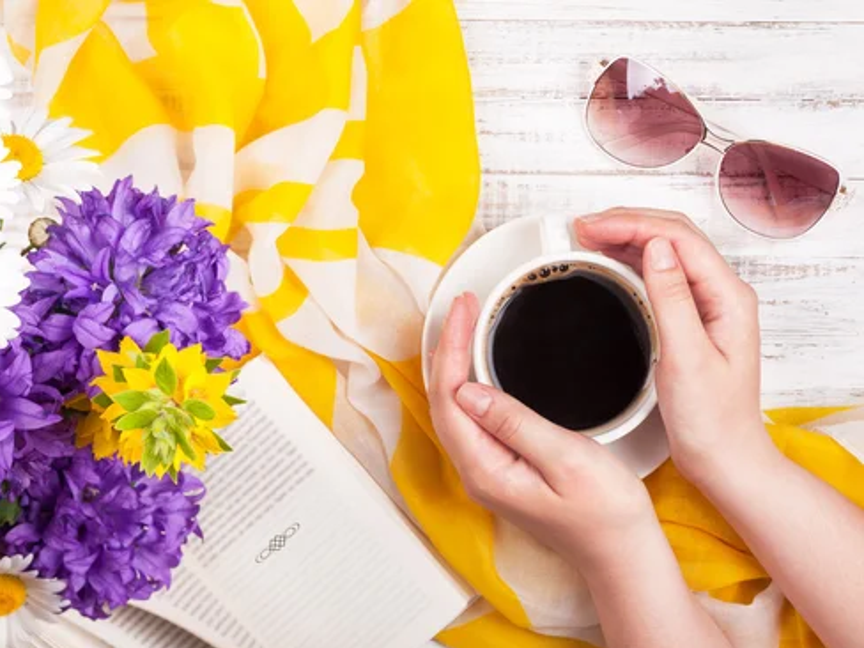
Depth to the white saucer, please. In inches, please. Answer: roughly 28.8 inches
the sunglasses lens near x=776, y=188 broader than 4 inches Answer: no
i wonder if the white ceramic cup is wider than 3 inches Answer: yes
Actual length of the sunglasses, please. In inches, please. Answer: roughly 5.7 inches
